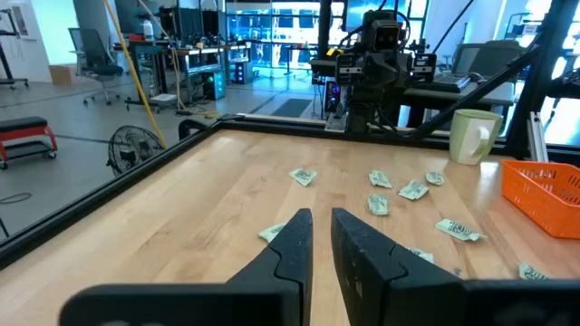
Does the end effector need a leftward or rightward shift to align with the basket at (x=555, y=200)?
Right.

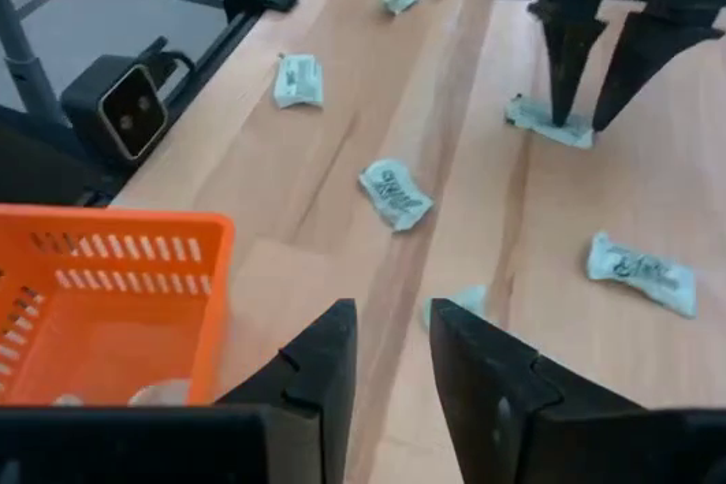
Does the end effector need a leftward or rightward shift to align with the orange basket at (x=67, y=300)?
Left.

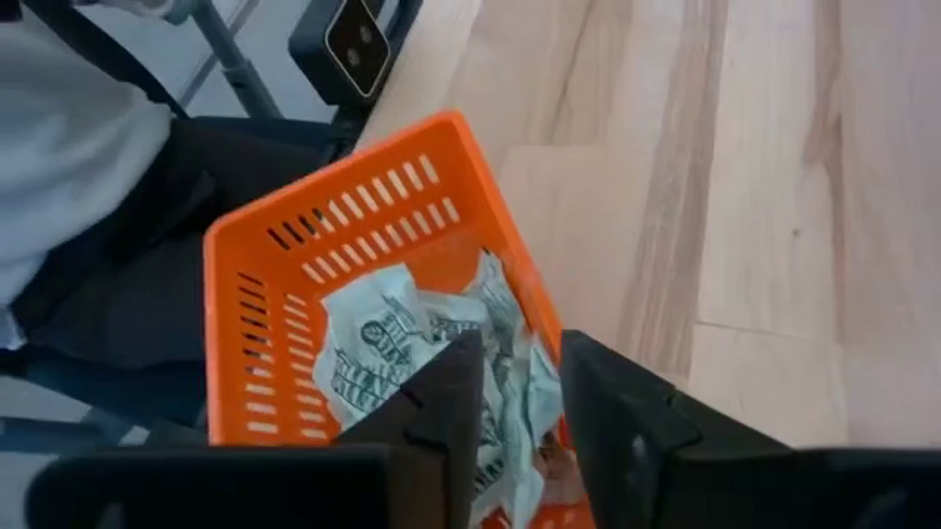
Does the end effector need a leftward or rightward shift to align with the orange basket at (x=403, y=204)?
Left.

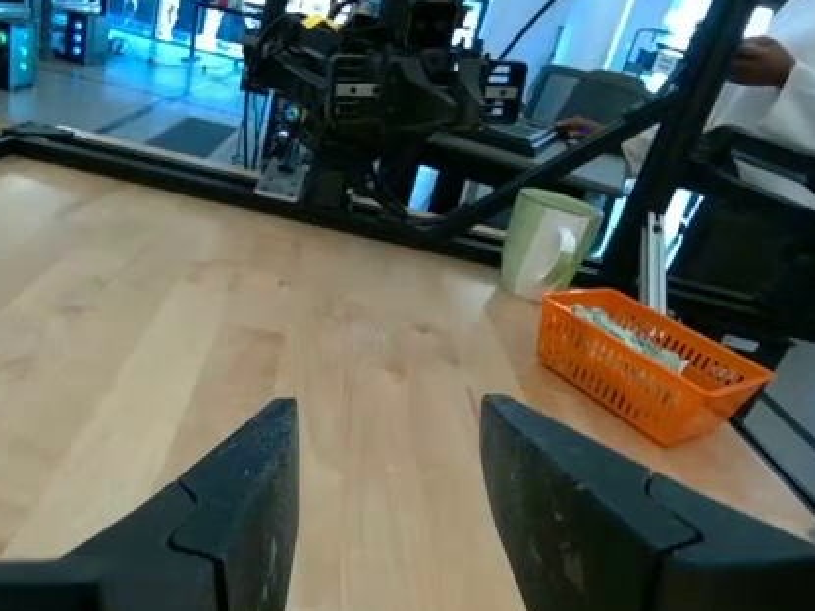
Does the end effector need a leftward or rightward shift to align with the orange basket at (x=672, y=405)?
Right.

